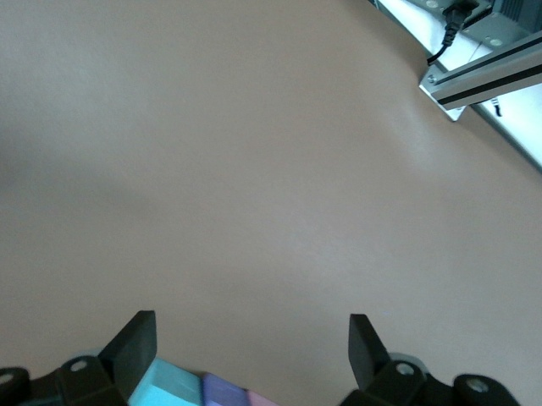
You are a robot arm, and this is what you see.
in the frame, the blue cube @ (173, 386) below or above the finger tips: below
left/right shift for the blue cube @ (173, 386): left by 10.2 cm
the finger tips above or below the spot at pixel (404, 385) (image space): above
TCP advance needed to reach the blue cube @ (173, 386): 18.4 cm
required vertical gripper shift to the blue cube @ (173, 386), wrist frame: down by 15.4 cm
